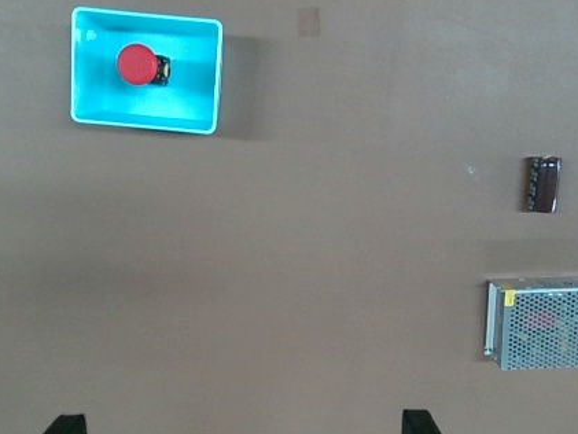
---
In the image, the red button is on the left.
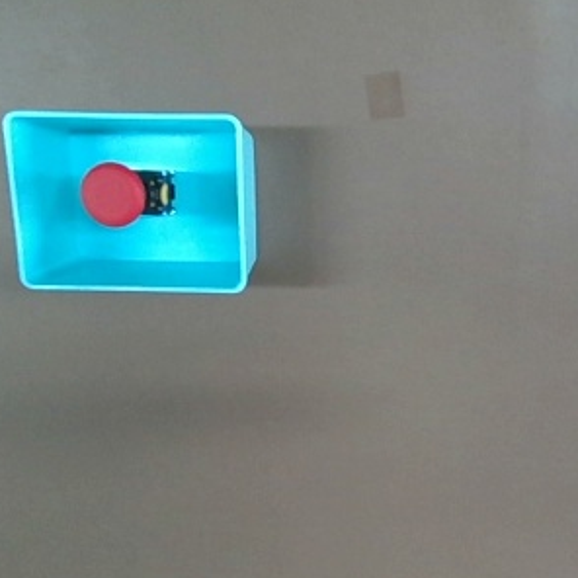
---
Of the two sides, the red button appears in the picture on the left.
